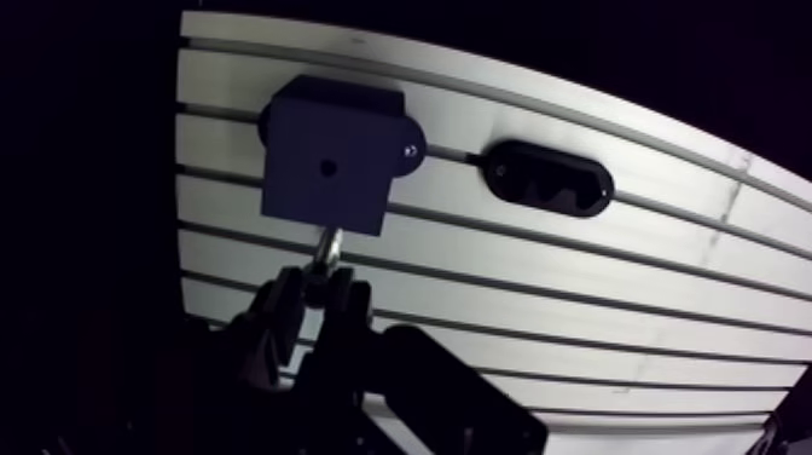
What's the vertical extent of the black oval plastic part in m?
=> 0.039 m
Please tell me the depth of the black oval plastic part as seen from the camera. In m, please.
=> 0.311 m
